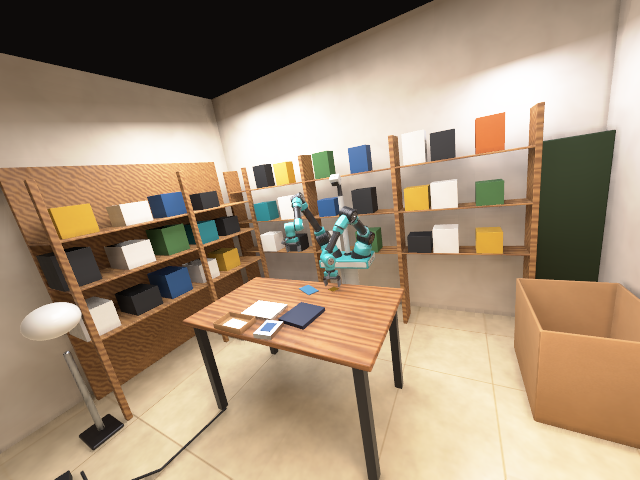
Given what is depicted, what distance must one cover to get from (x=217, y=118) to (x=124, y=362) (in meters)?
3.097

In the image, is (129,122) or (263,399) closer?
(263,399)

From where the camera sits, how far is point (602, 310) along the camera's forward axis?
173.5 cm

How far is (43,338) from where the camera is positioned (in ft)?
5.091

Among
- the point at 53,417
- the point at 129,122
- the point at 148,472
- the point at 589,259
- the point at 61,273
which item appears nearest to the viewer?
the point at 148,472

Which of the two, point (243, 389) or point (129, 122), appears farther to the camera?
point (129, 122)

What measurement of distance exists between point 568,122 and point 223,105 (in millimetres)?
3634

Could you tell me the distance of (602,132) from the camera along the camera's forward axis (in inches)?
68.34

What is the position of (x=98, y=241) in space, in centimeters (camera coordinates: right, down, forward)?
(-196.8, 1.3, 223.1)

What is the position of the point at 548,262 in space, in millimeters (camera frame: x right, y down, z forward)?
(1894, 186, 2082)

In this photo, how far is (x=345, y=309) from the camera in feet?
5.129

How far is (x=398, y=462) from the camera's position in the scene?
1402mm

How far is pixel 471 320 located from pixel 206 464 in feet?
8.107

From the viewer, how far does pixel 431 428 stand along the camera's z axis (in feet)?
5.091

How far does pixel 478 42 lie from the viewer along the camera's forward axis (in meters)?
2.014

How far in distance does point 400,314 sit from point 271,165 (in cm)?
241.9

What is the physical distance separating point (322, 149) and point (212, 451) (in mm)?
2821

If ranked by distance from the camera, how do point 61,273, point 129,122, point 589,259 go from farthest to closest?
1. point 129,122
2. point 589,259
3. point 61,273

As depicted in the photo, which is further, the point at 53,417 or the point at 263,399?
the point at 53,417

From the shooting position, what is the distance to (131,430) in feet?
6.134

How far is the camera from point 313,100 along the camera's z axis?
278.5 centimetres

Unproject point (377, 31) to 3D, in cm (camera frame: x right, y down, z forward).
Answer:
(53.1, -192.4, 231.7)

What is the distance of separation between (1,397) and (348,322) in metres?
2.649
